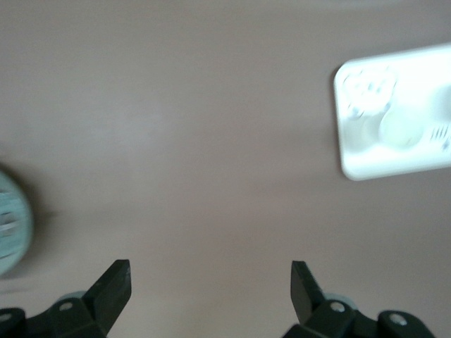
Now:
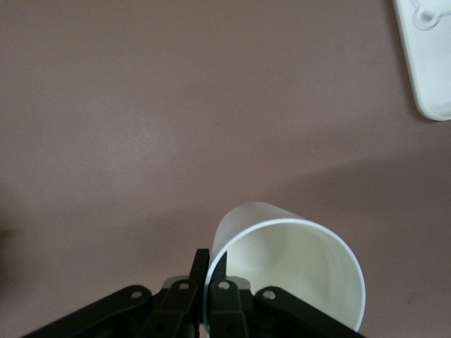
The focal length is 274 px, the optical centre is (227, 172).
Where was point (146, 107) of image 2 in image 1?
[161, 140]
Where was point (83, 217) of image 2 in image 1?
[106, 209]
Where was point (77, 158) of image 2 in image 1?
[108, 167]
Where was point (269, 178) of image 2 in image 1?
[239, 200]
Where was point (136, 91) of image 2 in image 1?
[156, 128]
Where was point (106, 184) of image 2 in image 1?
[126, 188]
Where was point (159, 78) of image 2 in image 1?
[173, 122]
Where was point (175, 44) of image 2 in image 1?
[187, 101]
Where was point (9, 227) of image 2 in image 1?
[52, 208]
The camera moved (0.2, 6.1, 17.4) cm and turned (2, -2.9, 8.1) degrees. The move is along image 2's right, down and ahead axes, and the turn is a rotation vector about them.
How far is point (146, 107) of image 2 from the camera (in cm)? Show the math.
Same point in image 1: (161, 140)
Lens distortion: small
Without the rotation = (161, 140) rotated by (-2, 2.9, -8.1) degrees = (173, 158)
Shift in y = 158 − 107 = 51 px
Pixels from centre = 158 − 172 = -14 px
Depth = (focal length × move down − pixels from centre × move ahead) / shift = (274 × 6.1 − (-14) × 17.4) / 51 = (1671.4 − (-243.6)) / 51 = 1915 / 51 = 37.5 cm
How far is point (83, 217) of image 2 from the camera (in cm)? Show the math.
Same point in image 1: (106, 209)
Lens distortion: small
Without the rotation = (106, 209) rotated by (-2, 2.9, -8.1) degrees = (128, 233)
Shift in x = 128 − 83 = 45 px
Pixels from centre = 128 − 227 = -99 px
Depth = (focal length × move right − pixels from centre × move ahead) / shift = (274 × 0.2 − (-99) × 17.4) / 45 = (54.8 − (-1722.6)) / 45 = 1777.4 / 45 = 39.5 cm
